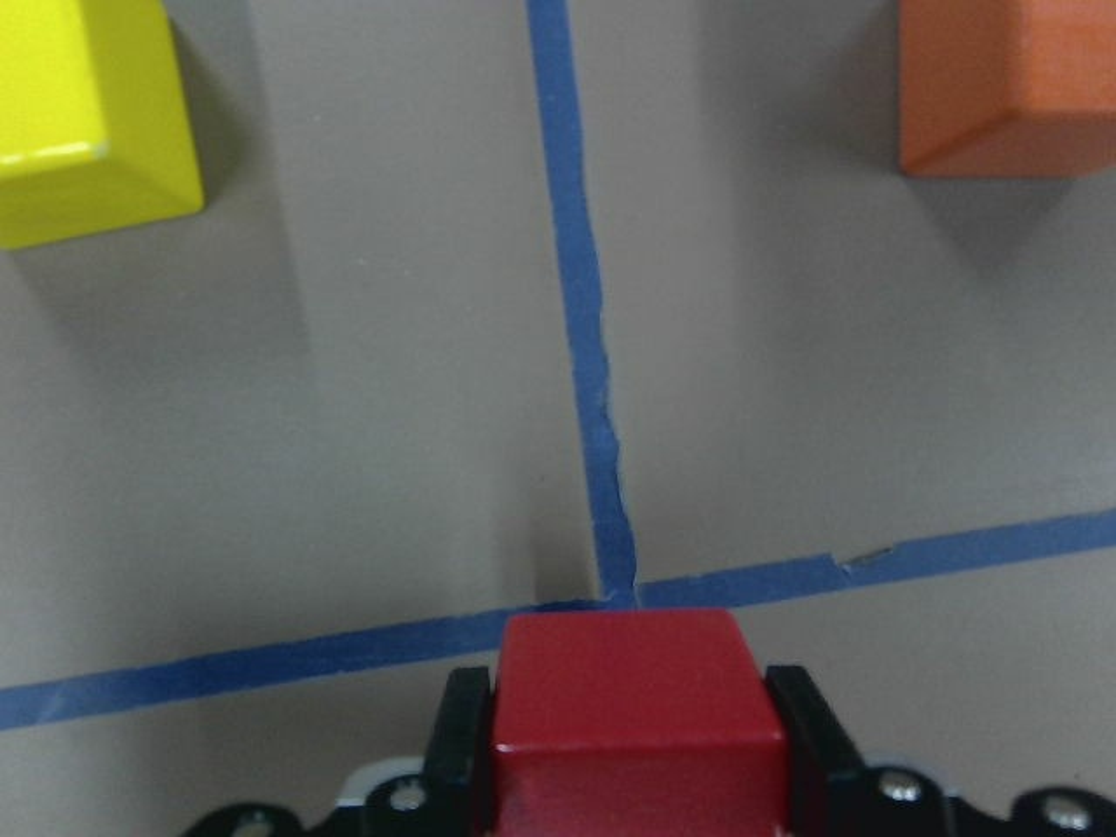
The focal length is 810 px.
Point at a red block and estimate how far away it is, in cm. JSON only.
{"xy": [632, 714], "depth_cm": 13.8}
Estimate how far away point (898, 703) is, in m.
0.207
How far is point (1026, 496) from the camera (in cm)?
20.7
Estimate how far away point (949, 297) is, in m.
0.204
